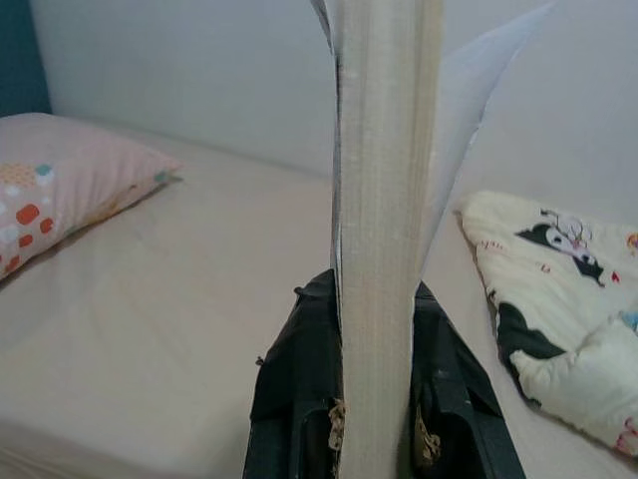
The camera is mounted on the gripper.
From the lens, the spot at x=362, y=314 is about 0.07 meters away.
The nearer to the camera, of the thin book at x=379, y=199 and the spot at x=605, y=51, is the thin book at x=379, y=199.
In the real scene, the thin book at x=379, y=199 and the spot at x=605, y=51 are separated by 1.05 meters, point to point.
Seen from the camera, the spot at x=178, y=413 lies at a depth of 0.48 meters.
